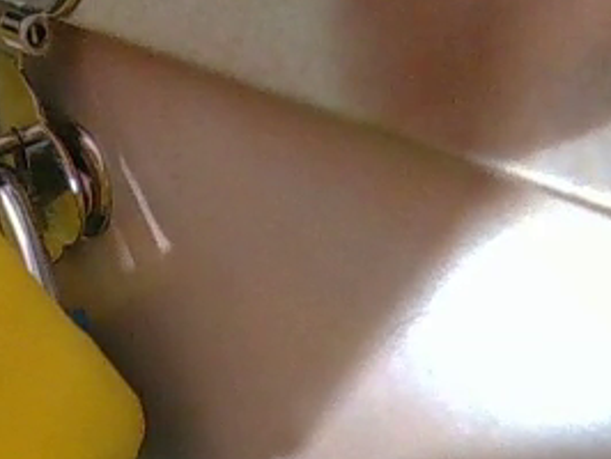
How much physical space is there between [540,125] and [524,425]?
0.067 feet

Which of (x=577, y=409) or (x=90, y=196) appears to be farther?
(x=90, y=196)

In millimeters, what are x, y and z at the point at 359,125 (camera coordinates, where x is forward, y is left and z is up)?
(67, -4, 7)

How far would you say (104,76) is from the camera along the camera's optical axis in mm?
84

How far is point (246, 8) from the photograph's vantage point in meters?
0.065

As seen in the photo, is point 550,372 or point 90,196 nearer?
point 550,372

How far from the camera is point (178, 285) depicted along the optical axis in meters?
0.083

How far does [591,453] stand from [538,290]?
11 millimetres

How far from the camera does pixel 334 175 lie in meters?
0.069

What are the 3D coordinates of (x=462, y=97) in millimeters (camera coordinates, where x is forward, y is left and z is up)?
(56, -9, 8)

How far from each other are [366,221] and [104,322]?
1.39 inches

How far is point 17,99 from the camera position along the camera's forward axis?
0.090 meters

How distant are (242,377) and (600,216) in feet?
0.117

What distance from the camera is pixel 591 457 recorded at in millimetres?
59

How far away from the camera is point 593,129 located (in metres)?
0.052

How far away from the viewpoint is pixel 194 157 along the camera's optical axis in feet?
0.260

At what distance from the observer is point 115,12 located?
74mm

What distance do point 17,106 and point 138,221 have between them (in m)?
0.019

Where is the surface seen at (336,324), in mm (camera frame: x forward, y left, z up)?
(72, -2, -7)

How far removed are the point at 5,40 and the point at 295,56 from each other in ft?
0.119
